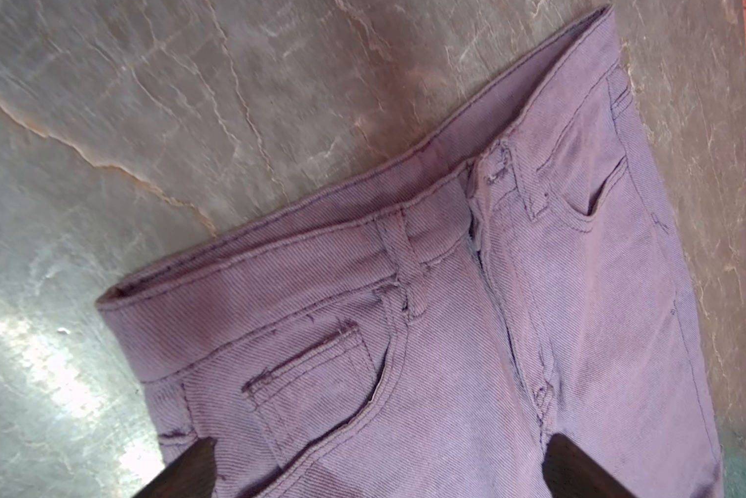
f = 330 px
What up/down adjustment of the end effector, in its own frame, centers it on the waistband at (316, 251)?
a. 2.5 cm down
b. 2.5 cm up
b
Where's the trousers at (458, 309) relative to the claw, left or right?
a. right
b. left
a
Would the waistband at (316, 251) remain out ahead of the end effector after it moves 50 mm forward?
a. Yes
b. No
a
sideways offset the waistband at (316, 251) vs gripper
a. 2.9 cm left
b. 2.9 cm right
a
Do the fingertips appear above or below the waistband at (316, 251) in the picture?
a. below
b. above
a
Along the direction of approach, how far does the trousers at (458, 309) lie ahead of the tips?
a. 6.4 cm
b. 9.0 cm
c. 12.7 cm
b
